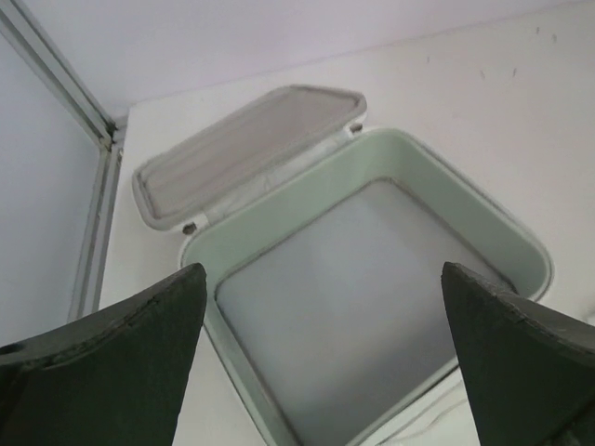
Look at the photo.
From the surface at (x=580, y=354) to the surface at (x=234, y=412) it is 334mm.
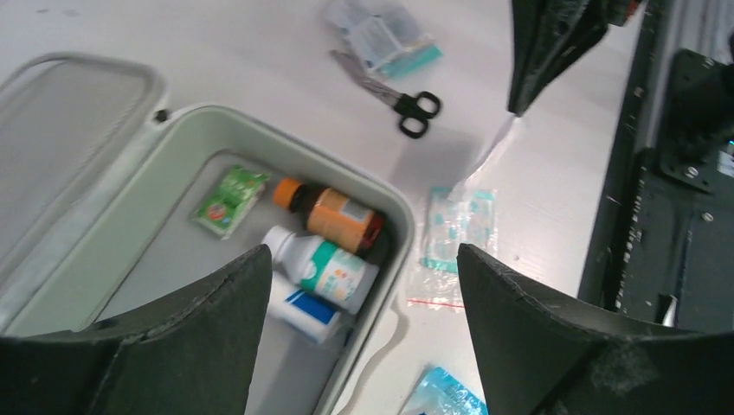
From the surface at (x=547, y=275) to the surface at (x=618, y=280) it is 77mm.
